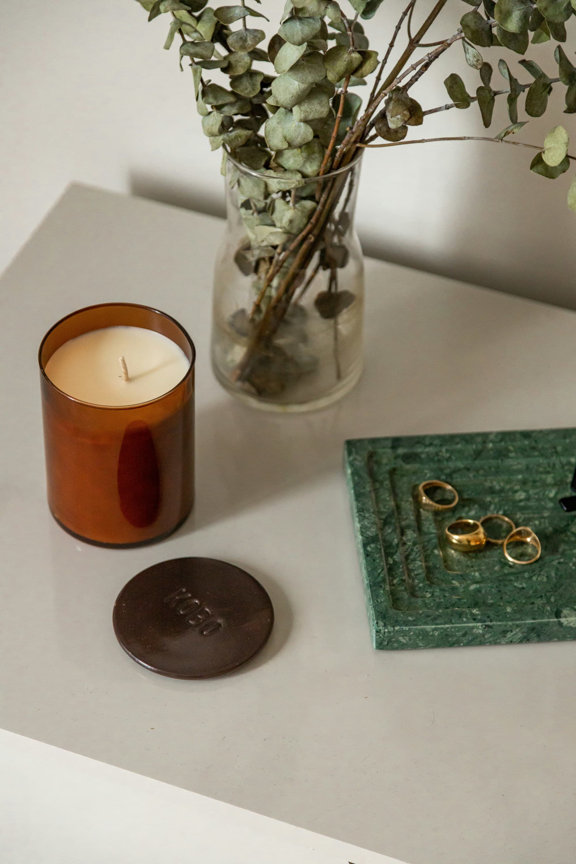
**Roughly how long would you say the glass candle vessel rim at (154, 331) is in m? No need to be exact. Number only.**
0.08

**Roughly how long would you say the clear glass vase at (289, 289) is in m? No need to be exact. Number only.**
0.14

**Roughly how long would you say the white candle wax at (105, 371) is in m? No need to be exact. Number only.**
0.07

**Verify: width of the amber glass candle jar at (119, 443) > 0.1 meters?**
No

